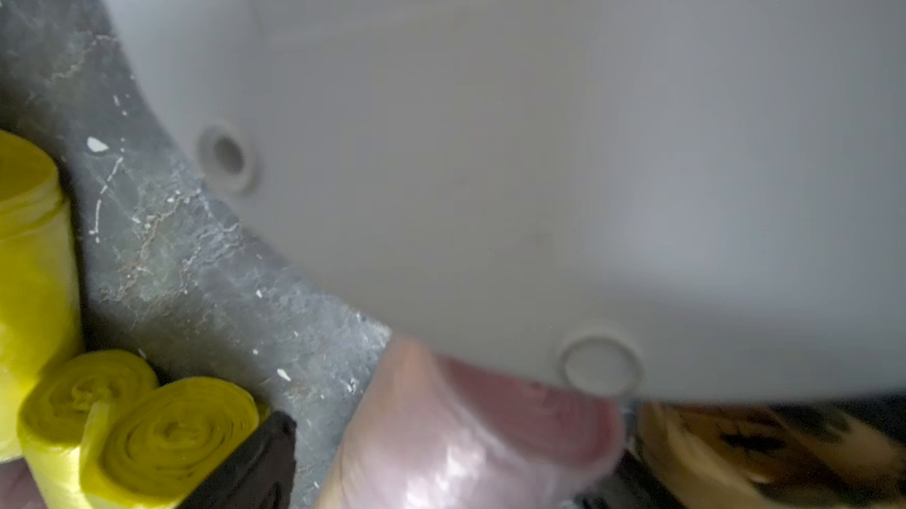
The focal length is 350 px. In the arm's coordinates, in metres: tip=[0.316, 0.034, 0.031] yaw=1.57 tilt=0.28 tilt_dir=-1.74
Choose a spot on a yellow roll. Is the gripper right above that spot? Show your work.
Yellow roll: pixel (112, 378)
Spot straight below the gripper: (458, 359)
Offset right in the image ≈ -0.156 m
Offset up in the image ≈ -0.036 m
Image right, in the arm's axes = (cos(yaw), sin(yaw)) = (cos(1.57), sin(1.57)) = (0.001, 1.000)
Image up, in the arm's axes = (-sin(yaw), cos(yaw)) = (-1.000, 0.001)
Move = offset right * image right + offset up * image up = -0.156 * (0.001, 1.000) + (-0.036) * (-1.000, 0.001) = (0.036, -0.156) m
Goal = tip + move = (0.316, 0.034) + (0.036, -0.156) = (0.352, -0.122) m
Distance to move = sqrt(0.036^2 + (-0.156)^2) = 0.160 m
Lined up (within 0.02 m)? 0.160 >= 0.02, so no
